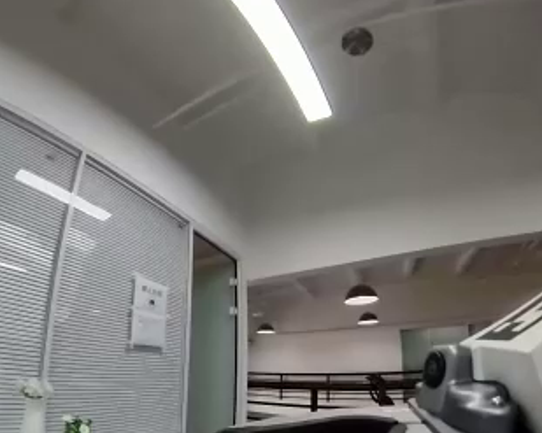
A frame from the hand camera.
farther object (pixel (139, 402) | pixel (342, 344)): pixel (342, 344)
pixel (83, 367) distance from viewpoint: 0.96 m
pixel (216, 262) vs pixel (134, 309) farther: pixel (216, 262)
